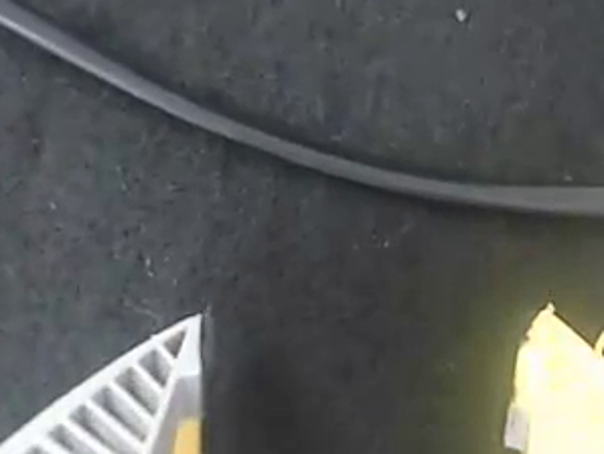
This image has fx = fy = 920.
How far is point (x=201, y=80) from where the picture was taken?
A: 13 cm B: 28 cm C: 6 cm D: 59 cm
A

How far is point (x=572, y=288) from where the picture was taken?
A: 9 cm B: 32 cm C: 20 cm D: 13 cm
D

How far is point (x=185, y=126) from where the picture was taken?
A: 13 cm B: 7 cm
A

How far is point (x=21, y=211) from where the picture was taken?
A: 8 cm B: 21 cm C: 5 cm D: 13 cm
D

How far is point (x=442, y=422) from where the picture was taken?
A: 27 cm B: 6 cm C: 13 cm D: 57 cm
C

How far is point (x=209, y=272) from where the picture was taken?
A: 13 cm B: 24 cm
A

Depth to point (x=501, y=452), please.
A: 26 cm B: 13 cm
B

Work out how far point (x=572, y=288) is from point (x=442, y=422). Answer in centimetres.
3 cm.

